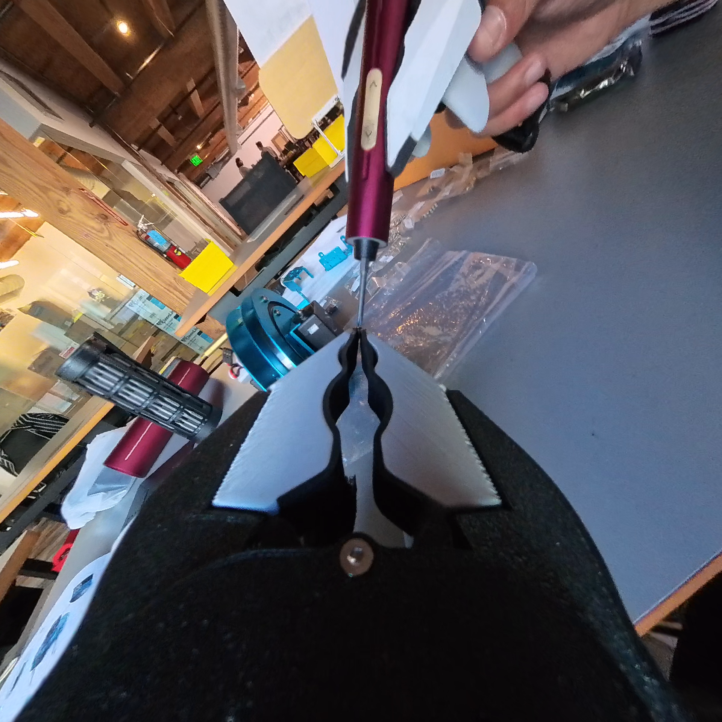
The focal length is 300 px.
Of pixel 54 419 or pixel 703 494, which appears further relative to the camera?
pixel 54 419

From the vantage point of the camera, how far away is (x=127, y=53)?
4.810 m

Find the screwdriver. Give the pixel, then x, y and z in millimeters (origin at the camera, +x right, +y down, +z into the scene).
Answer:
[367,156], at (3, -87, 128)

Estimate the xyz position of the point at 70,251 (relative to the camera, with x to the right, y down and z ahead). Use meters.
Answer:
(-3.167, -1.198, 3.298)

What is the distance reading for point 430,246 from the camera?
34.1 cm

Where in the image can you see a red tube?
[156,430]

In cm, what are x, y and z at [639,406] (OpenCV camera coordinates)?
(12.9, 2.1, 14.0)

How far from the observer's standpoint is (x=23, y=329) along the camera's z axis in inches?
135.86

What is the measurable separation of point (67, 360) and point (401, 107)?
0.411 m

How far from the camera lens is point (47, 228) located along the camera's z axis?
10.453ft

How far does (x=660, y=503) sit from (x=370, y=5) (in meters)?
0.234

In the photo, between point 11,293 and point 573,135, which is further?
point 11,293

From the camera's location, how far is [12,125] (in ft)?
8.887

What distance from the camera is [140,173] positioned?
16.206 ft

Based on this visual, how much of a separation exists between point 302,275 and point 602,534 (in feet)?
1.868

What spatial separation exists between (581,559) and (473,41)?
0.189m

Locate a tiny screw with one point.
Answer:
(358, 330)

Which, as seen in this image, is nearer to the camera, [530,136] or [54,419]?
[530,136]

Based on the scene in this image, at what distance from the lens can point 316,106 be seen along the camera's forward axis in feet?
3.839

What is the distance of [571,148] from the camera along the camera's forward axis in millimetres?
294
